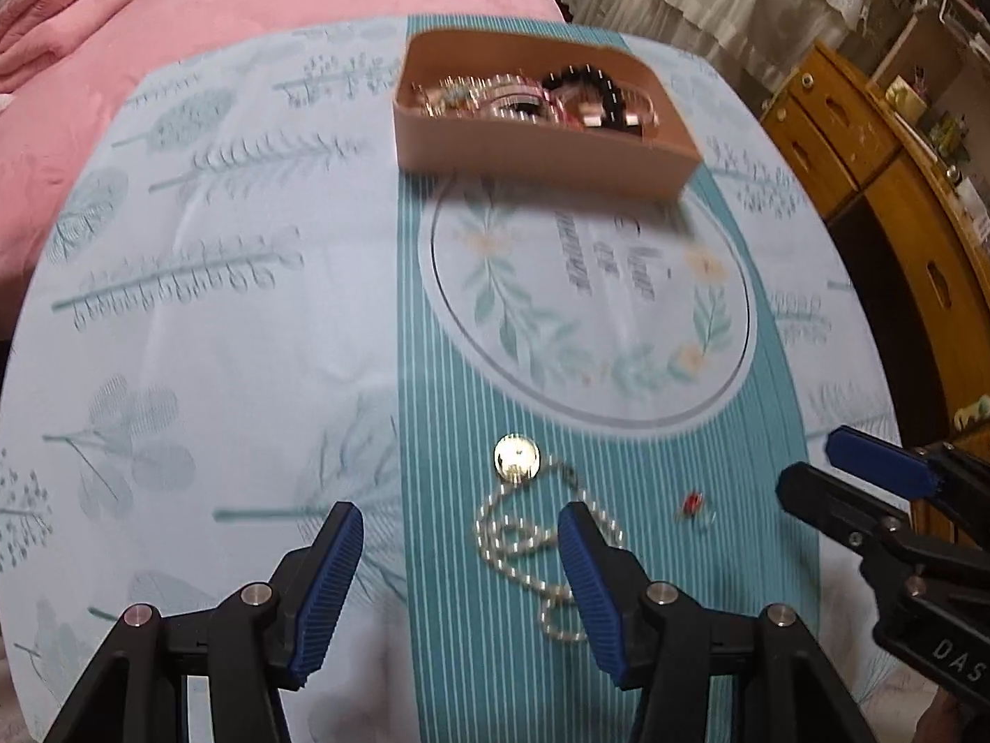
Does the part of the jewelry tray at (649, 166) fall inside the right half of the frame? Format: JSON

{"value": "yes"}

If the goal is to get the jewelry tray at (649, 166) nearer the photo's vertical midline, should I tap its left or right side? Format: JSON

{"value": "right"}

